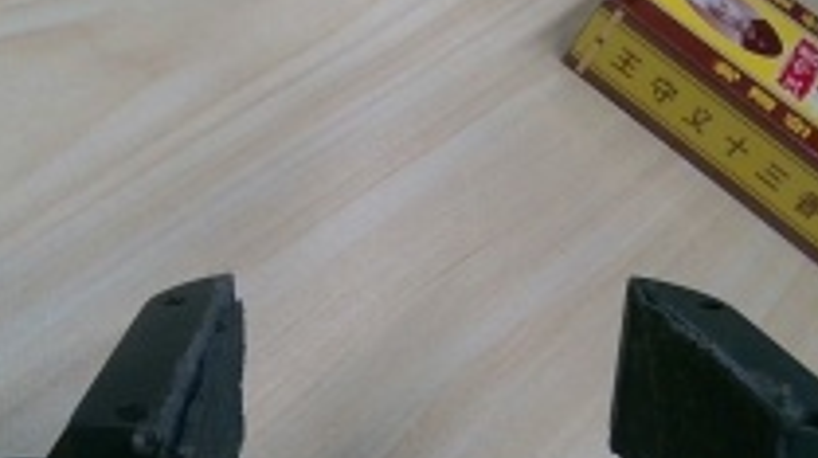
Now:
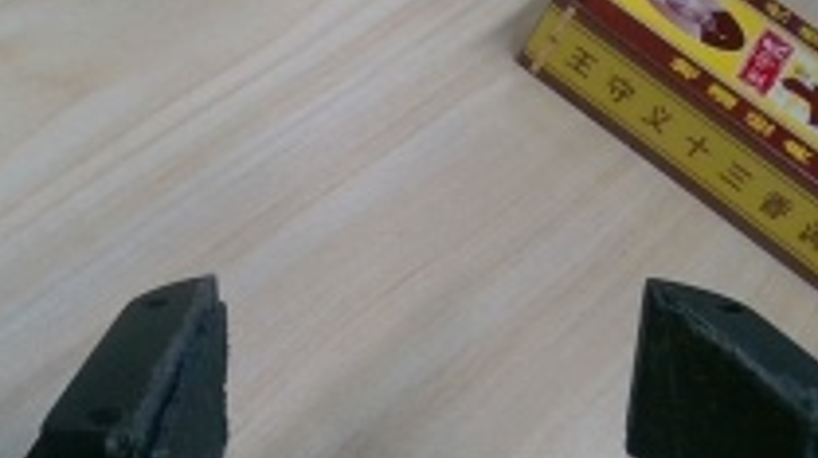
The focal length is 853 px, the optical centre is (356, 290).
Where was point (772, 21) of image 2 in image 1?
[809, 31]
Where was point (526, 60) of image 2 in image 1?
[572, 60]
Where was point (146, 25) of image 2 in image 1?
[217, 13]
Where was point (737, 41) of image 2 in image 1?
[775, 48]
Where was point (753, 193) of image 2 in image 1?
[789, 193]
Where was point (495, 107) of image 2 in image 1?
[542, 104]
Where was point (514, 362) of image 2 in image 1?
[563, 342]
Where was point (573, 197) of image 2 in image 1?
[617, 191]
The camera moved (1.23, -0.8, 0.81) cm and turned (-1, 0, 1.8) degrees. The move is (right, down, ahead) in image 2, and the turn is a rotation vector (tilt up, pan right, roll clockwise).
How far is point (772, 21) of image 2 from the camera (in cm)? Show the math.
Same point in image 1: (809, 31)
Lens distortion: small
Corrected for the turn = (809, 31) rotated by (1, 0, -1.8) degrees = (803, 0)
Shift in x = 803 - 772 = 31 px
Pixels from centre = 803 - 356 = 447 px
Depth = (focal length * move right - pixels from centre * move ahead) / shift = (853 * 1.23 - 447 * 0.81) / 31 = (1049.19 - 362.07) / 31 = 687.12 / 31 = 22.2 cm
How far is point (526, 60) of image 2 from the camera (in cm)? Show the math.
Same point in image 1: (572, 60)
Lens distortion: small
Corrected for the turn = (572, 60) rotated by (1, 0, -1.8) degrees = (565, 37)
Shift in x = 565 - 526 = 39 px
Pixels from centre = 565 - 356 = 209 px
Depth = (focal length * move right - pixels from centre * move ahead) / shift = (853 * 1.23 - 209 * 0.81) / 39 = (1049.19 - 169.29) / 39 = 879.9 / 39 = 22.6 cm
